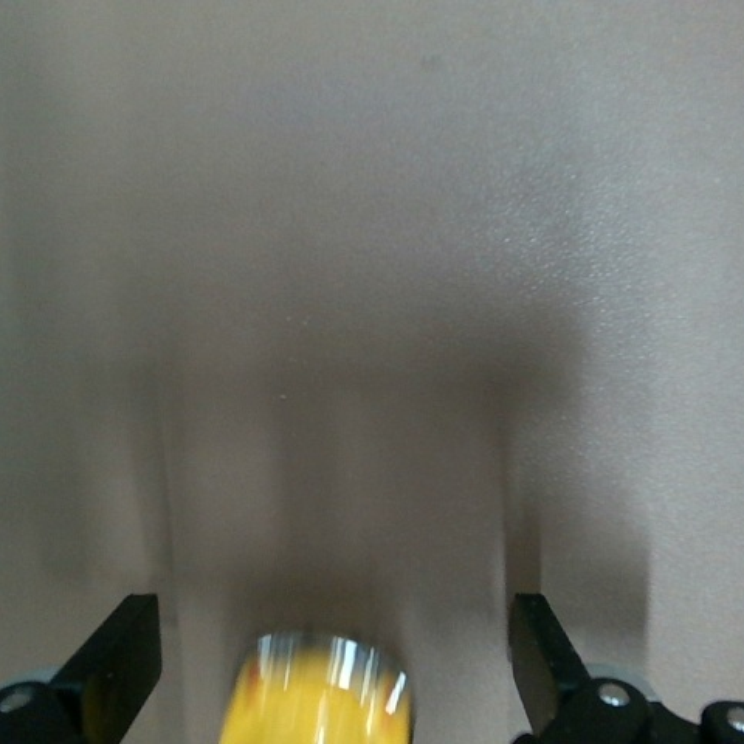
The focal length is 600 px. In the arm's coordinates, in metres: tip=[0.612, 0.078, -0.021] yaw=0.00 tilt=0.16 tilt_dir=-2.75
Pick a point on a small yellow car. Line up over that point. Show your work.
Small yellow car: at (306, 688)
Spot straight below the gripper: (337, 605)
Offset right in the image ~ -0.003 m
Offset up in the image ~ -0.007 m
Image right, in the arm's axes = (cos(yaw), sin(yaw)) = (cos(0.00), sin(0.00)) = (1.000, 0.000)
Image up, in the arm's axes = (-sin(yaw), cos(yaw)) = (0.000, 1.000)
Move = offset right * image right + offset up * image up = -0.003 * (1.000, 0.000) + (-0.007) * (0.000, 1.000) = (-0.003, -0.007) m
Target = tip + move = (0.612, 0.078) + (-0.003, -0.007) = (0.609, 0.071) m
Distance to move = sqrt((-0.003)**2 + (-0.007)**2) = 0.008 m
Already lined up (within 0.02 m)? 0.008 < 0.02, so yes
